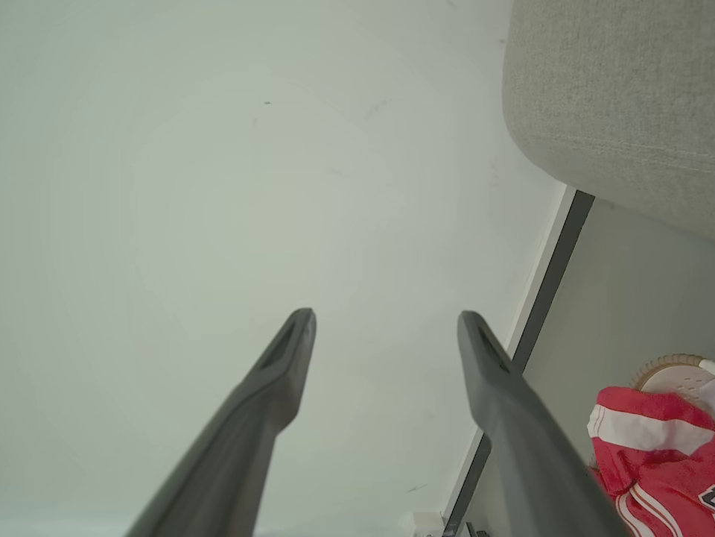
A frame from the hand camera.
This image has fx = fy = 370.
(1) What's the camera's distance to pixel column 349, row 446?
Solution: 88.3 cm
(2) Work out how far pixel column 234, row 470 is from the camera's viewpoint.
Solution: 6.5 cm
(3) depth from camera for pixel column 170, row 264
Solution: 68.5 cm
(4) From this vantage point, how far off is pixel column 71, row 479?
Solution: 86.8 cm
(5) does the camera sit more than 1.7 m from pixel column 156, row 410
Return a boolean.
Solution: False
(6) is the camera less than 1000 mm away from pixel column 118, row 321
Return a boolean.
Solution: True
